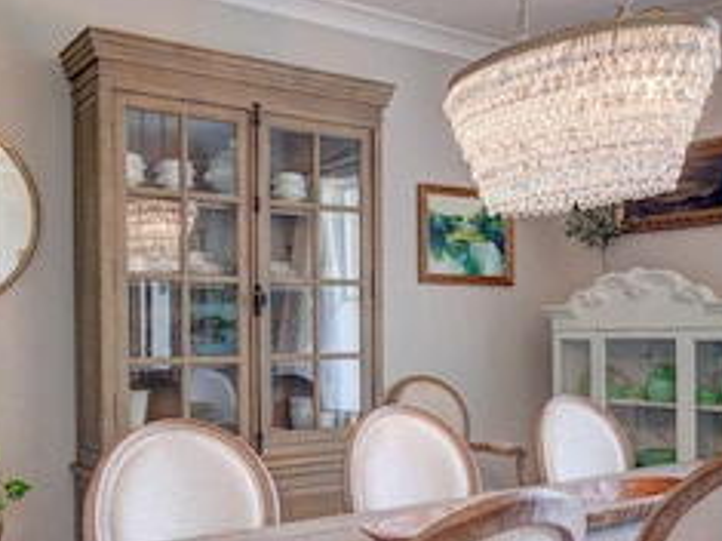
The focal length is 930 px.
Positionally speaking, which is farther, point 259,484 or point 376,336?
point 376,336

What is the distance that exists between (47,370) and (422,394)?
4.42ft

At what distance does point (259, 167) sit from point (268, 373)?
0.77m

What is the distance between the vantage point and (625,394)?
159 inches

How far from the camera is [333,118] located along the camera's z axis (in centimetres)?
384

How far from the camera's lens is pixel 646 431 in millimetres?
3973

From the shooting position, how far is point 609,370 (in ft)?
13.5

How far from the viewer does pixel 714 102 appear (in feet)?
13.2

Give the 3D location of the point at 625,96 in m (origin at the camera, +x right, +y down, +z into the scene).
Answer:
(0.59, -0.38, 2.01)

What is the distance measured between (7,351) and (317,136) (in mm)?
1360

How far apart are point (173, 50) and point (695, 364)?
231cm

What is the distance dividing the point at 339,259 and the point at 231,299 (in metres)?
0.47

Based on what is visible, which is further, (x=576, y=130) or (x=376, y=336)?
(x=376, y=336)

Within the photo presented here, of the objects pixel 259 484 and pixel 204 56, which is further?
pixel 204 56

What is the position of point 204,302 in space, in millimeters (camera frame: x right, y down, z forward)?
(-537, 132, 3602)

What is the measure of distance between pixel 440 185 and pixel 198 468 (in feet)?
8.03

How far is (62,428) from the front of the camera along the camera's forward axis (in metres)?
3.64

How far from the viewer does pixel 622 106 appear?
2023 millimetres

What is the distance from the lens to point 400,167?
4.45 m

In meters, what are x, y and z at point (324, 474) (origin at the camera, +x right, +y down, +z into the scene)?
(-0.13, 0.81, 3.71)

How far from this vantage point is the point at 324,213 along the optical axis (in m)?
3.84
